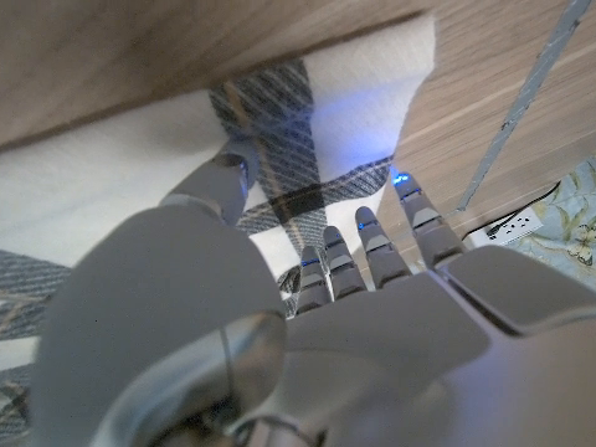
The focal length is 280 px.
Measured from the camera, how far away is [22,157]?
0.12 metres

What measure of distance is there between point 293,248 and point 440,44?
0.642 feet

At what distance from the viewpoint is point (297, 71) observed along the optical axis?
0.12m

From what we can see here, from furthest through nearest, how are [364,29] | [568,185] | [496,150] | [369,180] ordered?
[568,185], [496,150], [369,180], [364,29]

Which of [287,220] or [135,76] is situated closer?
[135,76]

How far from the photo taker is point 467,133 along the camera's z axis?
0.702ft

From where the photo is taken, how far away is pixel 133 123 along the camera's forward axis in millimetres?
121

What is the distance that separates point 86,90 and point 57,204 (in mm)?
65

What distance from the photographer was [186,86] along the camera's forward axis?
0.379ft

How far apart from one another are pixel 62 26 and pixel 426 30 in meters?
0.14

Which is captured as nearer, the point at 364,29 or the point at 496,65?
the point at 364,29

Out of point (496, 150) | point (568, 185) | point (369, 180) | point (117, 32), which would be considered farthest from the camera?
point (568, 185)

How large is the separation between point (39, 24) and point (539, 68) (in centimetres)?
25.4

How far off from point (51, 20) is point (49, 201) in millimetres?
83

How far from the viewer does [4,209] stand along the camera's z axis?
137mm

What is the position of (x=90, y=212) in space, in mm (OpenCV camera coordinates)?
(-108, -5, 156)

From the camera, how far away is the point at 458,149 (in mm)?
232

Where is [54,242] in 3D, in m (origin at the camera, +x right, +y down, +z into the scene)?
(-0.133, 0.010, 0.166)

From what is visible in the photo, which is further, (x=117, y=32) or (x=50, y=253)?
(x=50, y=253)

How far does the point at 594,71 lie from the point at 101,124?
0.33m

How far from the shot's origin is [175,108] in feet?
0.40

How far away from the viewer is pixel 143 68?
106mm

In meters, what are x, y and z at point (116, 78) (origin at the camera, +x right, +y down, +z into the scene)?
(-0.064, -0.047, 0.106)
